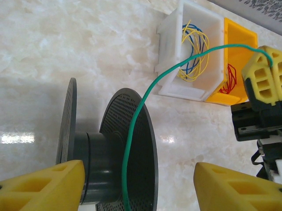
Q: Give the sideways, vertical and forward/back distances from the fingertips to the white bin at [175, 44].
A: Move 2.5 inches to the right, 1.5 inches up and 10.2 inches forward.
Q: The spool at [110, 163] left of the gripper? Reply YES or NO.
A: YES
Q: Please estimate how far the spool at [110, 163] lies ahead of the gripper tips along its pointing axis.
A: 2.7 inches or so.
